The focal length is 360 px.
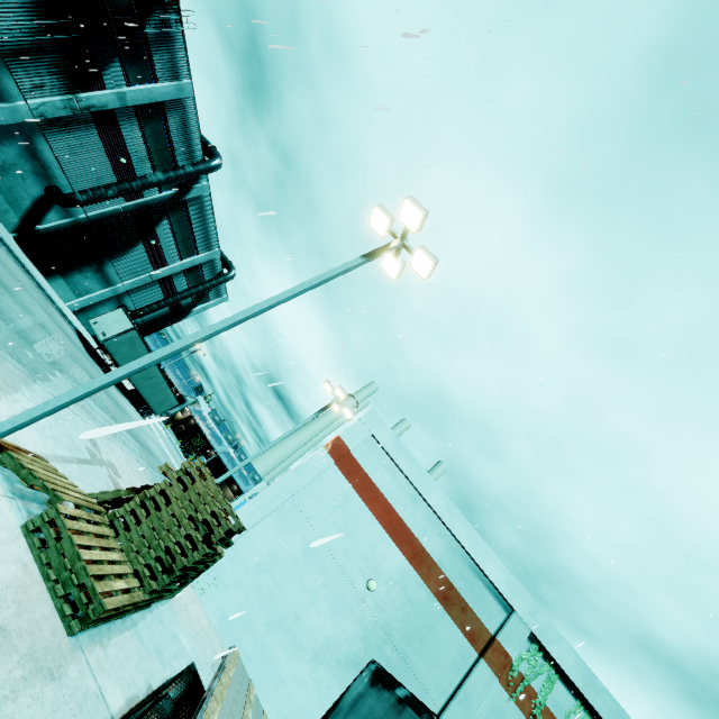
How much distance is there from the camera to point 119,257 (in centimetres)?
3250

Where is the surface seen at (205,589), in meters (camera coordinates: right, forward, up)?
(-6.14, 14.29, -9.13)

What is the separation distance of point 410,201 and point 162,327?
41684 mm

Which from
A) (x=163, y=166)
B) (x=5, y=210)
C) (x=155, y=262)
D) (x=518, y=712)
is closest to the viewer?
(x=518, y=712)

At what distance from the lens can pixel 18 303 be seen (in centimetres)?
1659

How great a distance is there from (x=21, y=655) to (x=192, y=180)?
34863 mm

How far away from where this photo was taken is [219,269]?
1644 inches

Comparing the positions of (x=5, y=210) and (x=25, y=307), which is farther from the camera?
(x=5, y=210)

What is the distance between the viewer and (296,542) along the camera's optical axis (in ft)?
51.7

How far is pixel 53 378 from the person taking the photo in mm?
14547

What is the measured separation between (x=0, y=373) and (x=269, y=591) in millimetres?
11996

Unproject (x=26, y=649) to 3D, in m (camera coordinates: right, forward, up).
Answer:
(-4.12, 4.45, -3.59)

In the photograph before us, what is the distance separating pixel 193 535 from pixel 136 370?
3.96m

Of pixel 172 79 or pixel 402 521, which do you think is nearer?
pixel 402 521

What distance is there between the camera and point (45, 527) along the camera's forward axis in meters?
5.92

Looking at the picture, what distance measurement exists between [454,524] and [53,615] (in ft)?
51.1

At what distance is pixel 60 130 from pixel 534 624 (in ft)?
126

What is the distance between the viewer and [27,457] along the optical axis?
6.94m

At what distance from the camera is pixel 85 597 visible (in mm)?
5672

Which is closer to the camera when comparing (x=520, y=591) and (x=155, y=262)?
(x=520, y=591)

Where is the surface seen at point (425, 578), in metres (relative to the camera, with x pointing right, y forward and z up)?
(2.94, 16.11, -9.79)

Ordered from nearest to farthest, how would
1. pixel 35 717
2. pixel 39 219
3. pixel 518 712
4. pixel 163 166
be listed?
pixel 35 717 < pixel 518 712 < pixel 39 219 < pixel 163 166

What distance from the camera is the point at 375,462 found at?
1820 cm
